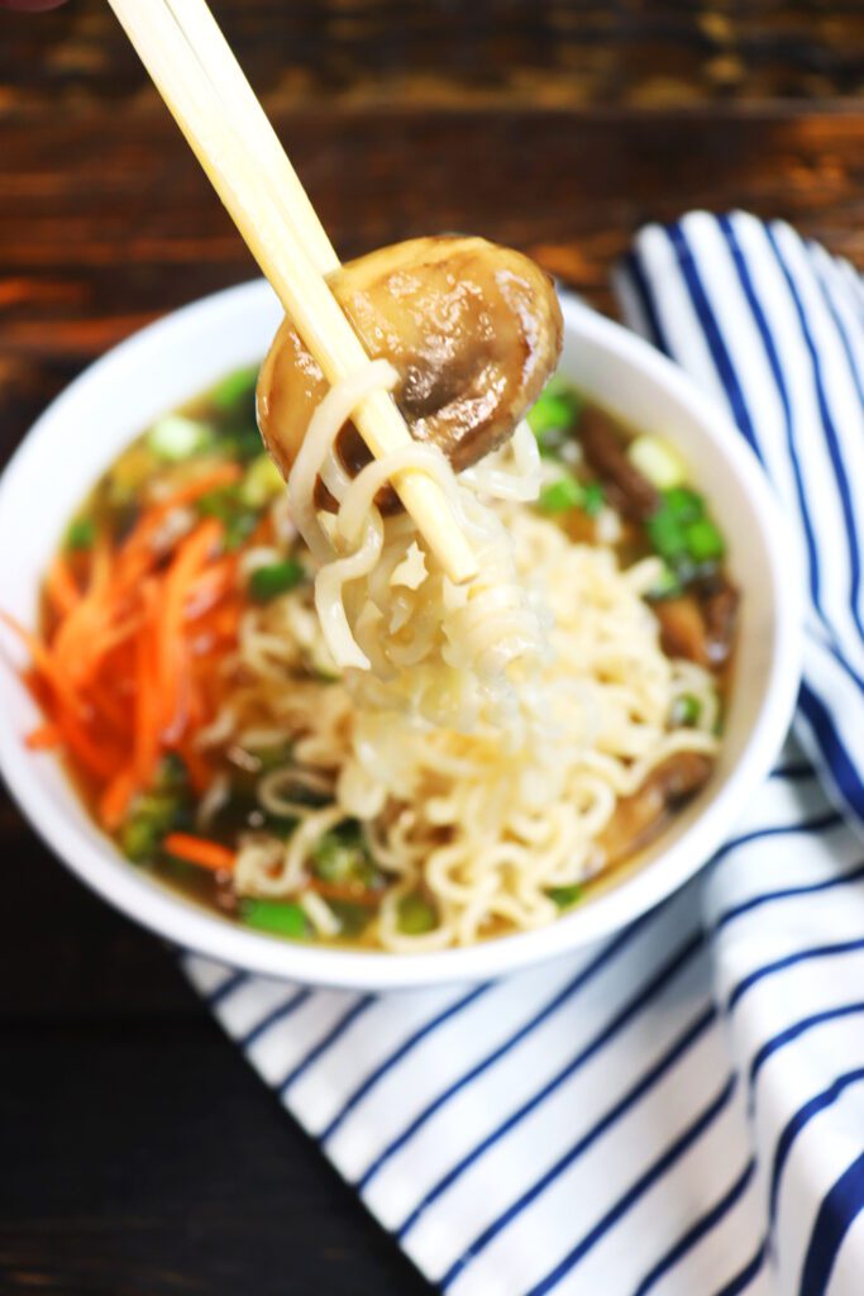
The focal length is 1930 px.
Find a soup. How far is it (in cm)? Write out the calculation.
Location: (339, 749)
Edges: (34, 687), (722, 687)
Size in pixels = 722 - 34 = 688 px
Actual size ≈ 14.3 cm
Depth = focal length · actual size / size in pixels = 1930 · 14.3 / 688 = 40.1 cm
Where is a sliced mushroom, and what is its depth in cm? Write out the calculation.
Location: (432, 343)
Edges: (258, 411), (555, 300)
Size in pixels = √((555 - 258)² + (411 - 300)²) = 317 px
Actual size ≈ 4.9 cm
Depth = focal length · actual size / size in pixels = 1930 · 4.9 / 317 = 29.8 cm
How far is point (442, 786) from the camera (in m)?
0.381
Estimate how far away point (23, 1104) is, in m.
0.389
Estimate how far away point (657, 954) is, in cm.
39.0
